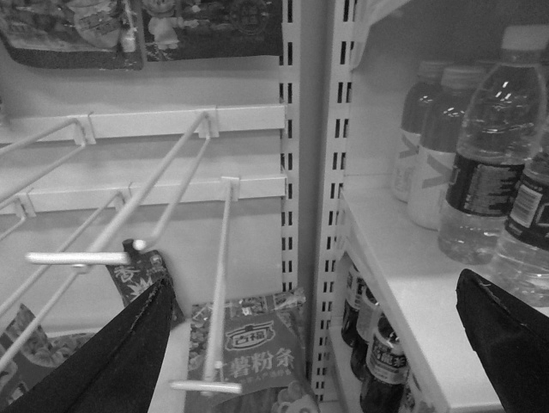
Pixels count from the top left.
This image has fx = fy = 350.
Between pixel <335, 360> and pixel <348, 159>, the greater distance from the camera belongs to pixel <335, 360>.
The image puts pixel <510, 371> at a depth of 81 mm.
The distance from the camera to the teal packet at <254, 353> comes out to 510 mm.
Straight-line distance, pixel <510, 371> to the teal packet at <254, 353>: 469 mm.
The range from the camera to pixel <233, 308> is 606 mm.
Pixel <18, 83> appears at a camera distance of 406 mm.
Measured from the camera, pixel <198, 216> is 530 mm away.
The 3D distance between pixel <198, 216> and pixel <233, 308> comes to 183 mm.
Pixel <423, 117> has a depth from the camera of 422 mm.
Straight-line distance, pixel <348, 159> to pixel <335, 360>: 366 mm.
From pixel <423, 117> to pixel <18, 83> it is 484 mm.
